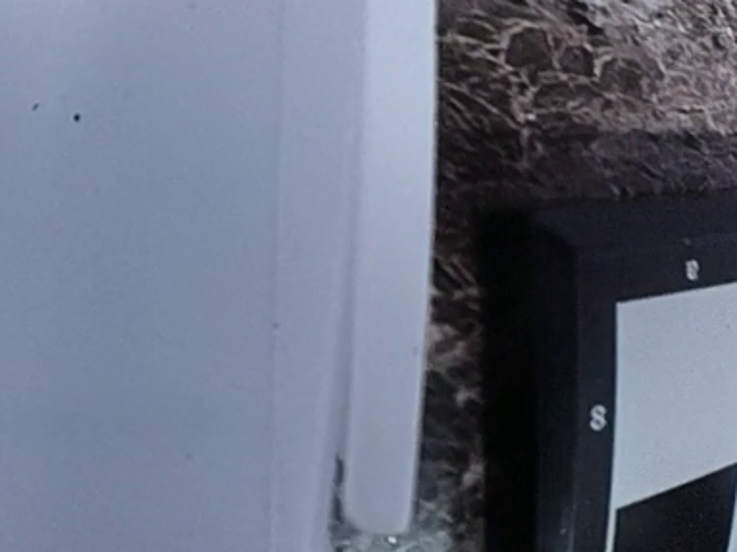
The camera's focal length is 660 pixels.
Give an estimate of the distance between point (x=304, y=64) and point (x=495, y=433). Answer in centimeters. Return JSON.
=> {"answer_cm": 6.4}
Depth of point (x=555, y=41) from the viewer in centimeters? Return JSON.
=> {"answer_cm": 10.4}
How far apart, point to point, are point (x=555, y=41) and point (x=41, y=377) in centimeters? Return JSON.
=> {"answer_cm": 9.5}
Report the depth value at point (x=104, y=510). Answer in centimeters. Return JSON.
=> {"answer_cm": 8.3}
